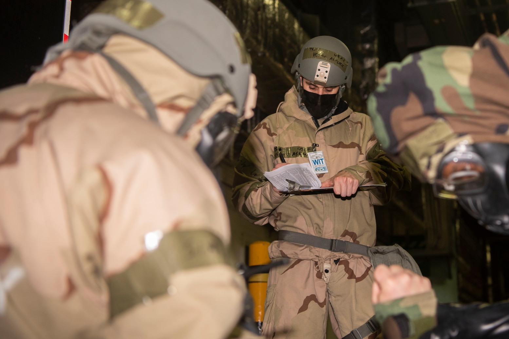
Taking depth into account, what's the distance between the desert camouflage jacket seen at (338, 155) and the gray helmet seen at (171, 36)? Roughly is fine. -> 100cm
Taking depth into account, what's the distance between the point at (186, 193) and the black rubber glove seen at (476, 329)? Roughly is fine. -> 63cm
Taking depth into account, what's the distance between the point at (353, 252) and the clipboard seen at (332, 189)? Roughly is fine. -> 18cm
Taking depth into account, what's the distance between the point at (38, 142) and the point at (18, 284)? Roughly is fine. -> 21cm
